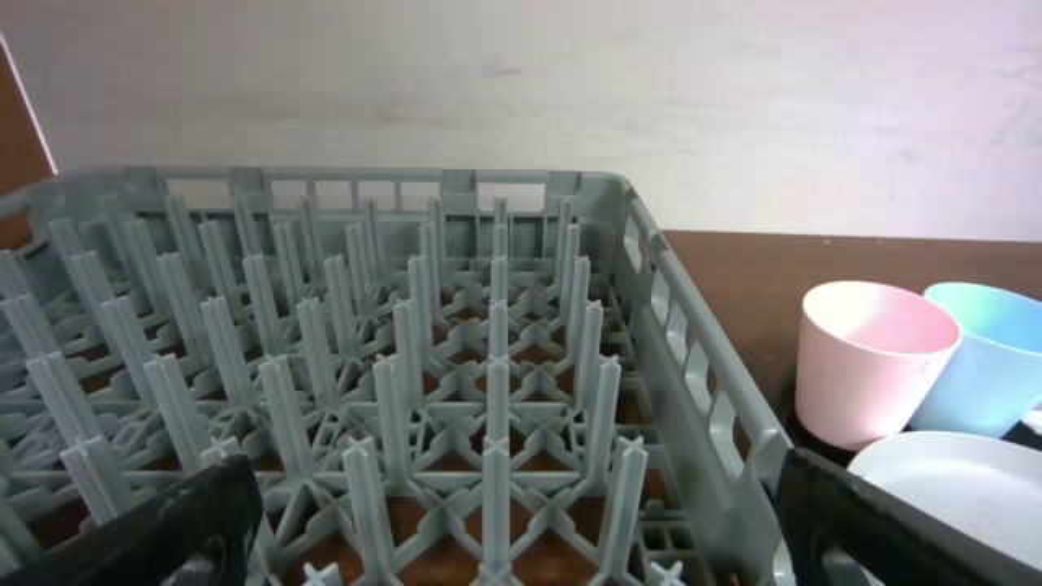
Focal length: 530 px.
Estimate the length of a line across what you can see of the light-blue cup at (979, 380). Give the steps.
True span ≈ 9.4 cm
Endpoints: (973, 433), (990, 286)
Span in the image = √((990 − 973)² + (433 − 286)²) = 148 px
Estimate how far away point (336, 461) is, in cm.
29.1
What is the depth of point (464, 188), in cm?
47.4
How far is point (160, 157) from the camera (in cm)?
59.2
